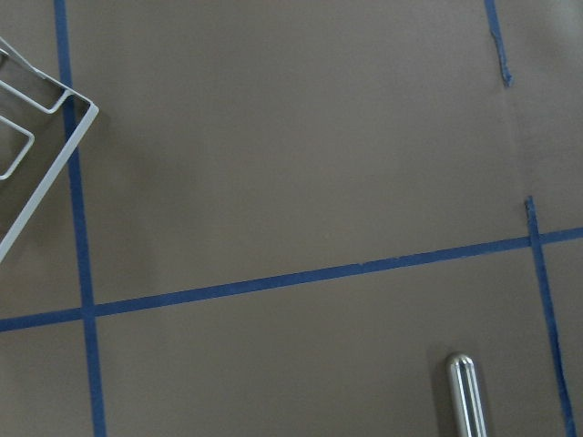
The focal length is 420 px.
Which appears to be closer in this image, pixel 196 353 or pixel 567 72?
pixel 196 353

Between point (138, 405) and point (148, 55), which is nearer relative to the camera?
point (138, 405)

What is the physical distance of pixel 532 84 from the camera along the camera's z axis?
1.336ft

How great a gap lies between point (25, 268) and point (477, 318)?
39.5 centimetres

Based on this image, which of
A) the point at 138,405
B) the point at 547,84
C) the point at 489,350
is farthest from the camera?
the point at 547,84

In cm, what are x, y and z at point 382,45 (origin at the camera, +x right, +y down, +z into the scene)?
(8.5, -16.6, 39.9)

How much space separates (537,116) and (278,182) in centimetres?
25.8

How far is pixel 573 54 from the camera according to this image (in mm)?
414

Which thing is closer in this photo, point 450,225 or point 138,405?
point 138,405

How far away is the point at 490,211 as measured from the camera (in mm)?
392

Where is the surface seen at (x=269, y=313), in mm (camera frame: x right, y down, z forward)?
(-20, 80, 367)

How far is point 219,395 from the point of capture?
0.357 meters

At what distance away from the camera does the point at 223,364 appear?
1.180 feet

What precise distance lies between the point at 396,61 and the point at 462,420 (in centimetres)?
32.8

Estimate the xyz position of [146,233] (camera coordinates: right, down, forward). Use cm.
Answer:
(-12.5, 1.1, 36.5)

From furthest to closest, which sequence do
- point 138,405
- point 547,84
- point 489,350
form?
point 547,84 > point 489,350 > point 138,405

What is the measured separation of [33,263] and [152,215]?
0.105 m

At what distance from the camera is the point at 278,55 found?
390mm

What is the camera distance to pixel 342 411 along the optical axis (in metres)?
0.364

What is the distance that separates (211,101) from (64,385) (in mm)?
271

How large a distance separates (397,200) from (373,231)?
3.7cm

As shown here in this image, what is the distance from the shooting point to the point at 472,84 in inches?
15.85

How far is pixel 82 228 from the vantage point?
14.21 inches
